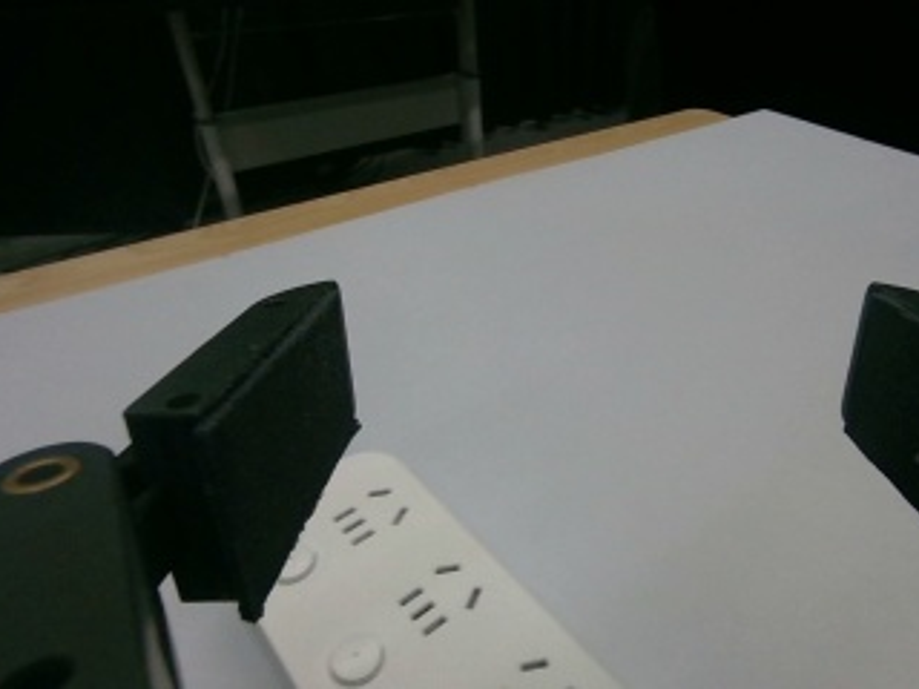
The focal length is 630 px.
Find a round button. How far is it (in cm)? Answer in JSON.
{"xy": [357, 658], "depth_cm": 17.7}
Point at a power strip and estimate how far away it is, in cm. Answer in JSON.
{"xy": [400, 610], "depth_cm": 19.1}
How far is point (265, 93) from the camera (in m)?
1.850
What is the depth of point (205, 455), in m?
0.065
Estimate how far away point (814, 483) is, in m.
0.276
